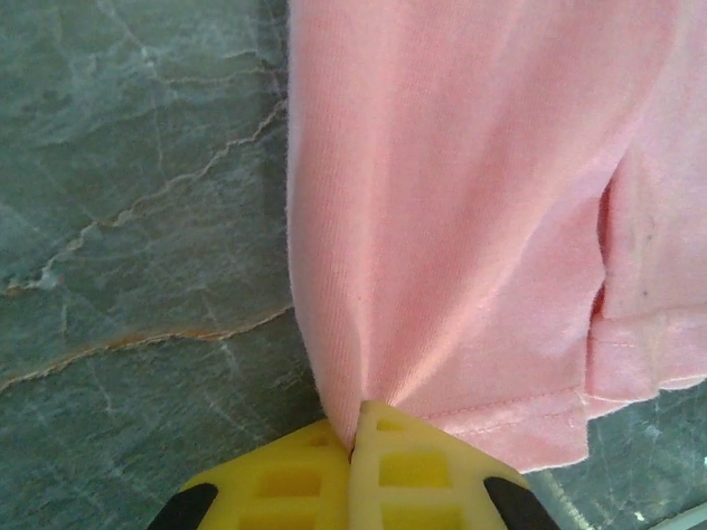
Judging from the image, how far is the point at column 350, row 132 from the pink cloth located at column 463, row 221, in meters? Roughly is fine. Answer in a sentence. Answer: Between the point at column 350, row 132 and the pink cloth located at column 463, row 221, the distance is 0.03 meters.
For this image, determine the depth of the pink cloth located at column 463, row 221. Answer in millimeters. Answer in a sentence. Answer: Measured from the camera, the pink cloth located at column 463, row 221 is 92 millimeters away.
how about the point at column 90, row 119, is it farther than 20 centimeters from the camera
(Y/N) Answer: N
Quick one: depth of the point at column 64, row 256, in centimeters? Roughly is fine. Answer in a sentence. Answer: The camera sees the point at column 64, row 256 at a depth of 7 centimeters.
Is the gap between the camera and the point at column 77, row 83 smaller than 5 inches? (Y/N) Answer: Y
